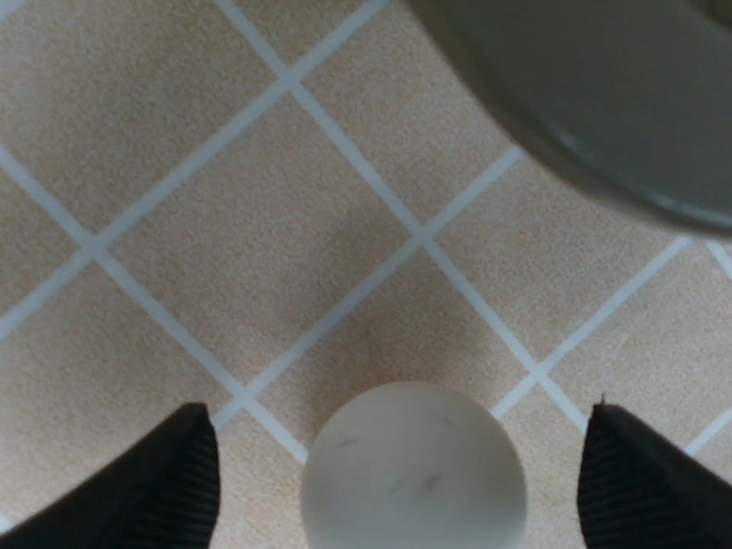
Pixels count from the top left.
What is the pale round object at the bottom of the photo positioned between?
It is between the two dark gripper fingers.
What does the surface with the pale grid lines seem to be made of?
Ceramic or stone-like tiles
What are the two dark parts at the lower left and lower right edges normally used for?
They are gripper fingers, used for grasping and holding objects.
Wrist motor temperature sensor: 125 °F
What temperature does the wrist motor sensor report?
The wrist motor sensor reports 125 °F.
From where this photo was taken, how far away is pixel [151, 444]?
about 9.8 centimetres
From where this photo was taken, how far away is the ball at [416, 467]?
about 10.7 centimetres
